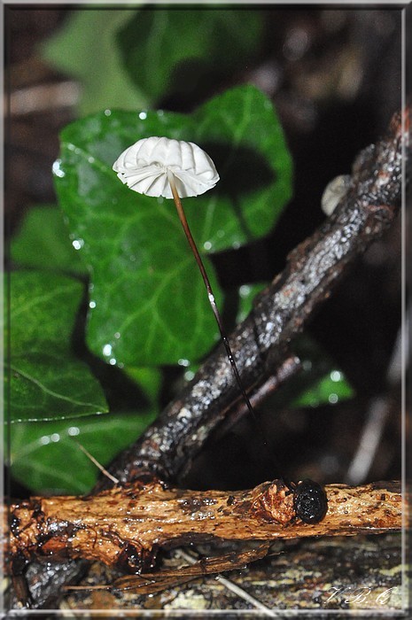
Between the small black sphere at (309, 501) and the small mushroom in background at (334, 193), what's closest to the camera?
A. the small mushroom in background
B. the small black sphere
B.
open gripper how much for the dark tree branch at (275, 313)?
0.4 in
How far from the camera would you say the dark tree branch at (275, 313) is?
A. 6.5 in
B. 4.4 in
A.
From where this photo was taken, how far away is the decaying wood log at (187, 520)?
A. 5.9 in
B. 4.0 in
A.
